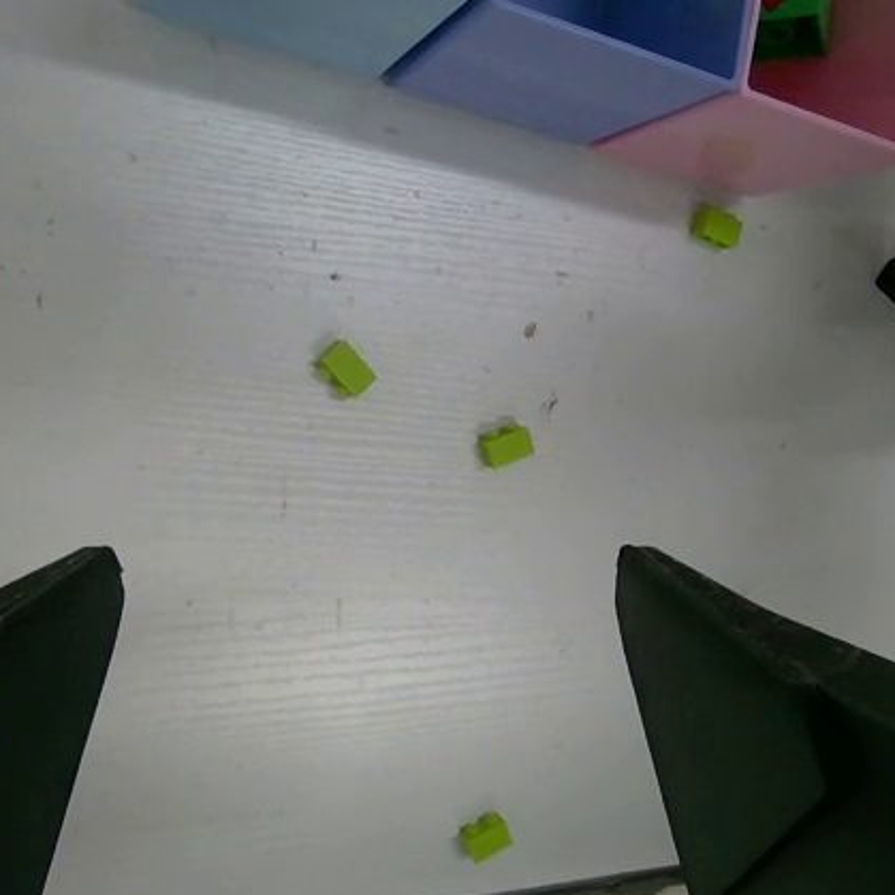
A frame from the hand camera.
With columns numbered from the right edge, is the column shift that would bring the pink bin @ (819, 131) to the centre positive or negative?
Positive.
Cropping away the half of the image with the part of the pink bin @ (819, 131), which half would be kept, right or left?
Left.
If the two objects switched spots, which would shift left in the camera's view, the small lime brick @ (505, 445) or the tiny lime green brick @ (342, 366)?
The small lime brick.
